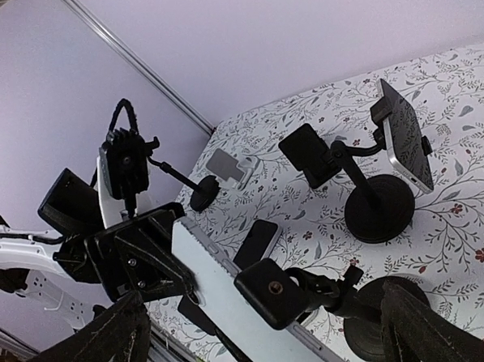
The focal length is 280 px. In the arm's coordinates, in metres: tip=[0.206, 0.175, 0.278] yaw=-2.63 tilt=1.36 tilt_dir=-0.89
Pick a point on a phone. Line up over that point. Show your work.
Phone: at (402, 133)
Where the gripper would land: (412, 351)
Gap right in the picture ≈ 0.087 m (measured in the arm's xy plane; from this camera angle, the point appears left of the landing spot)
Gap up in the picture ≈ 0.171 m
Picture right, in the arm's axes = (cos(yaw), sin(yaw)) = (cos(-2.63), sin(-2.63)) = (-0.872, -0.490)
Picture up, in the arm's axes = (-sin(yaw), cos(yaw)) = (0.490, -0.872)
Move = gap right × picture right + gap up × picture up = 0.087 × (-0.872, -0.490) + 0.171 × (0.490, -0.872) = (0.008, -0.192) m
Goal = tip + move = (0.206, 0.175) + (0.008, -0.192) = (0.214, -0.017) m
Length of the move = √(0.008² + (-0.192)²) = 0.192 m
Lined up already (within 0.02 m)? 0.192 ≥ 0.02, so no
